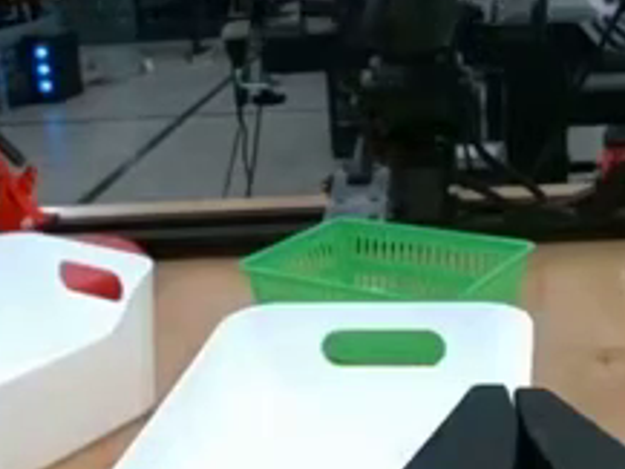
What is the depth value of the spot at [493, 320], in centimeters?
Estimated at 40.7 centimeters.
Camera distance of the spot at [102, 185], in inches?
Approximately 176.3 inches.
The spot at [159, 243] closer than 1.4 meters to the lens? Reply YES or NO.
YES.
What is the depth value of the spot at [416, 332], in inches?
It's 16.7 inches away.
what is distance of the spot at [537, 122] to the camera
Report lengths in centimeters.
I'd say 108.1 centimeters.
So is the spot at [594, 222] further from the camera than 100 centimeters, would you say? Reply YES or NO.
NO.
